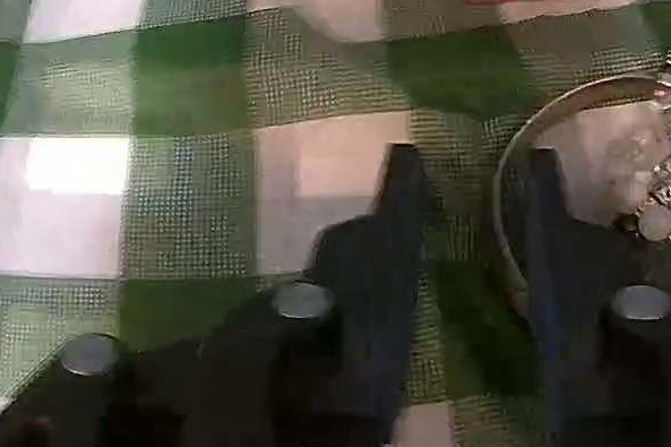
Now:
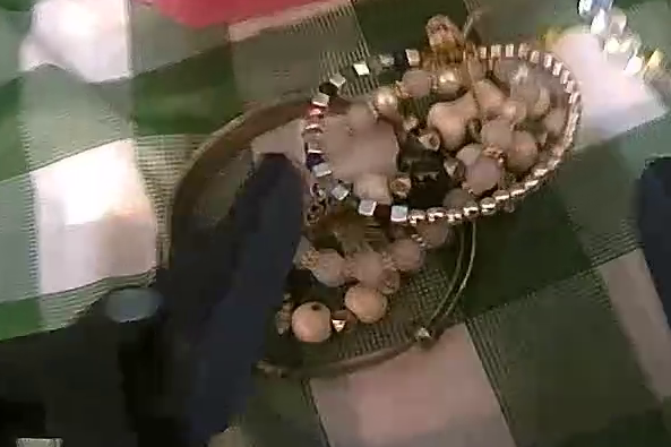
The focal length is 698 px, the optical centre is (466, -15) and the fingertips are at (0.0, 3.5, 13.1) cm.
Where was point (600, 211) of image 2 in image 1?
out of view
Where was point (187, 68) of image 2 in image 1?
[452, 42]
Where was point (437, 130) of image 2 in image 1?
out of view
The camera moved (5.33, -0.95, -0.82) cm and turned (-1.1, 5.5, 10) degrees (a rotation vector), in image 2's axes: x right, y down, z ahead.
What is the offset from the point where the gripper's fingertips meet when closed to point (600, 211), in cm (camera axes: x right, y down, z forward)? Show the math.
Same point in image 1: out of view, so can't triangulate
Estimated depth ≈ 14.0 cm
Right of the camera ≈ 2.8 cm
Down from the camera ≈ 4.8 cm
From the fingertips = (right, down, depth) - fingertips = (2.8, 4.8, 14.0) - (0.0, 3.5, 13.1) = (2.8, 1.3, 0.9) cm
If I closed now, would that point be between the fingertips? maybe
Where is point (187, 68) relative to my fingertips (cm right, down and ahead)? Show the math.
Same point in image 1: (452, 42)
Lens distortion: too large to triangulate
Estimated depth ≈ 16.2 cm
Right of the camera ≈ -6.9 cm
Down from the camera ≈ 2.1 cm
From the fingertips = (right, down, depth) - fingertips = (-6.9, 2.1, 16.2) - (0.0, 3.5, 13.1) = (-6.9, -1.4, 3.1) cm
If I closed now, would that point be between the fingertips? no
